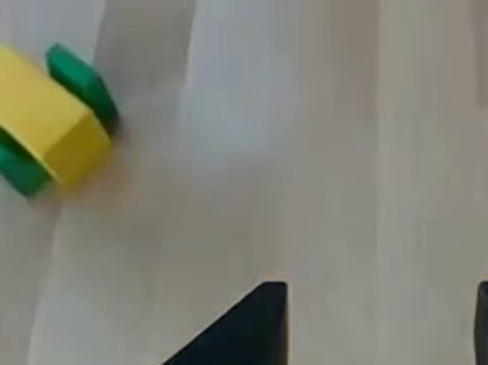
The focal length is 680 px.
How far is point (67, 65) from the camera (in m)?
0.297
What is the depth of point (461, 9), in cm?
33.6
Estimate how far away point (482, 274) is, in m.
0.277
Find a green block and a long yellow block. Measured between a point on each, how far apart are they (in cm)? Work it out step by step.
Green block: at (74, 71), depth ~ 29.6 cm
Long yellow block: at (32, 109), depth ~ 28.7 cm
Gap in the image plane ~ 2.3 cm
Depth gap = 29.6 - 28.7 = 0.9 cm
Distance = sqrt(gap in the image plane**2 + depth gap**2) = sqrt(2.3**2 + 0.9**2) = 2.5 cm
